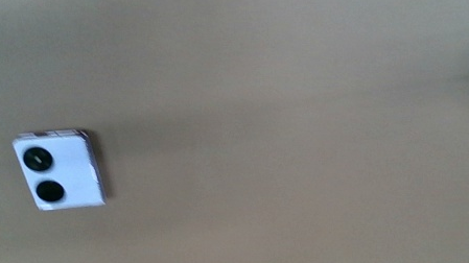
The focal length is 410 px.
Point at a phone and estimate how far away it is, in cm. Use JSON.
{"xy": [62, 169], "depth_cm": 41.9}
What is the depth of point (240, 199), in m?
0.461
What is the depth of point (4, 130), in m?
0.416
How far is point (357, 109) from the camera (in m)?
0.408
